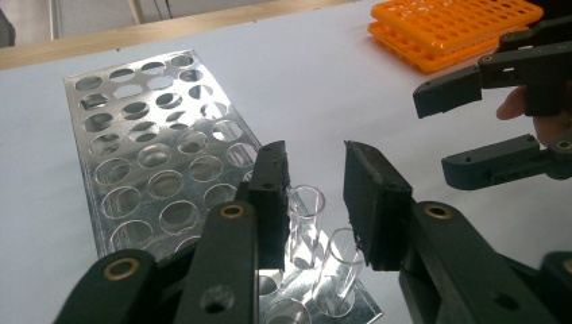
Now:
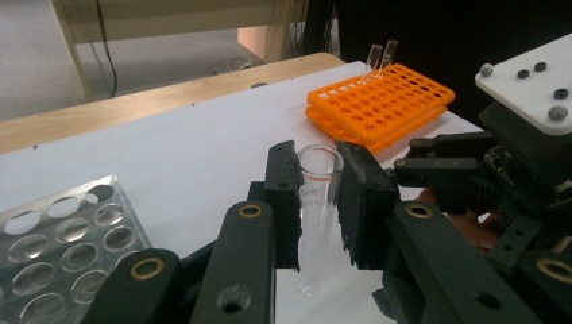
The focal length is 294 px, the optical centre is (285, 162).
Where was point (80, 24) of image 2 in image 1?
out of view
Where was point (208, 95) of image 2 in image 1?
[268, 17]
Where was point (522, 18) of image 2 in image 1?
out of view
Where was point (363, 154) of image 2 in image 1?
on the gripper
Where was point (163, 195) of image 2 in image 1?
[230, 92]
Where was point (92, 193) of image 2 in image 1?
[176, 62]
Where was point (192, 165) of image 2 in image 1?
[256, 70]
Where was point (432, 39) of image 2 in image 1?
out of view
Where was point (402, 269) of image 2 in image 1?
on the gripper
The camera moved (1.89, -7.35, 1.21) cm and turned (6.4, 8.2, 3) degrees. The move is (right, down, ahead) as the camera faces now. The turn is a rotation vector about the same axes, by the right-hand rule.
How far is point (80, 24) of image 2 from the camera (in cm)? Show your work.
Match in image 1: out of view, so can't triangulate
Depth by eye: about 121.2 cm
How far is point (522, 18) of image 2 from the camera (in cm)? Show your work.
Match in image 1: out of view, so can't triangulate
Depth by eye: about 83.0 cm
